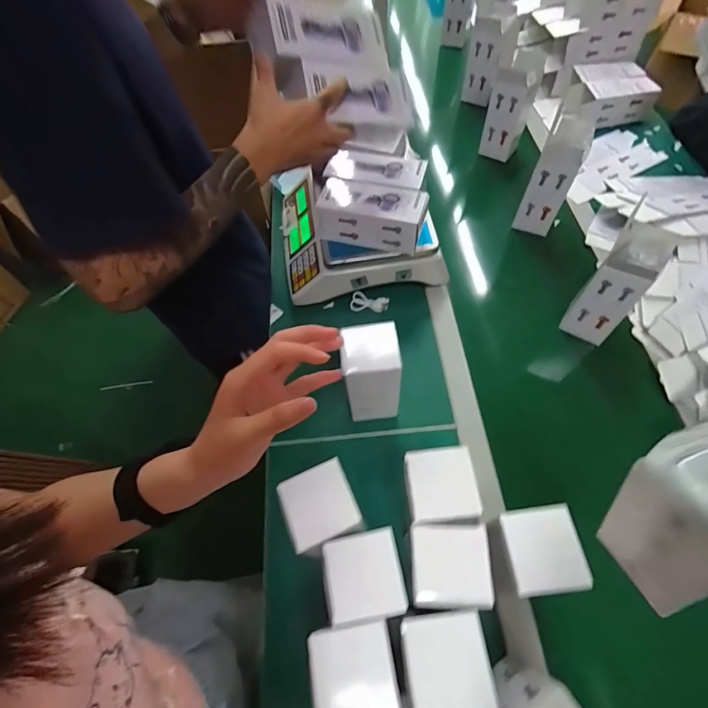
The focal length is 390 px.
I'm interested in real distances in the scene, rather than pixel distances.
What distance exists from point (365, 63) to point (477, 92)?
0.672 m

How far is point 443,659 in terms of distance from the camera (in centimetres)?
34.9

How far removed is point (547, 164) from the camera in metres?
0.691

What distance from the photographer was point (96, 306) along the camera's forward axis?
1.653 metres

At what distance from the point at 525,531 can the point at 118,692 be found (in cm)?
35.1

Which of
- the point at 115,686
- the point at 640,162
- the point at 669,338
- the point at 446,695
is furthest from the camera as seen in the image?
the point at 640,162

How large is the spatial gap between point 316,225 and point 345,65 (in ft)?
0.735

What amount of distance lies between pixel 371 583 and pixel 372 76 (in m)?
0.612

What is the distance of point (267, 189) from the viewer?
87.6cm

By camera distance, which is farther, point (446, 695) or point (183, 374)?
point (183, 374)

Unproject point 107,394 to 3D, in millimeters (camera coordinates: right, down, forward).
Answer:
(-1013, 166, 1617)

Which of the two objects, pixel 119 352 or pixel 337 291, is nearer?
pixel 337 291

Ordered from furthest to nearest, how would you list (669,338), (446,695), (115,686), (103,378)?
1. (103,378)
2. (669,338)
3. (446,695)
4. (115,686)

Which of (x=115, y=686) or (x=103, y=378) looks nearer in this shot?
(x=115, y=686)

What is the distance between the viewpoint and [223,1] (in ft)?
1.625

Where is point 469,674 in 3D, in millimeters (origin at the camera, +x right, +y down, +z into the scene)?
(100, 277, 341)

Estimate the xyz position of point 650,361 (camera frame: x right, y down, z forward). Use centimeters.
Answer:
(49.6, 1.3, 65.8)

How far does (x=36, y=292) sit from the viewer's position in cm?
156.4

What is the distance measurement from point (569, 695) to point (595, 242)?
767mm

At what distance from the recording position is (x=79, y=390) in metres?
1.606

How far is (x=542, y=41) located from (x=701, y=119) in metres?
0.467

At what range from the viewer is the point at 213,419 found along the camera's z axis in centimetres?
27.3

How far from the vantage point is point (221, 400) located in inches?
10.80
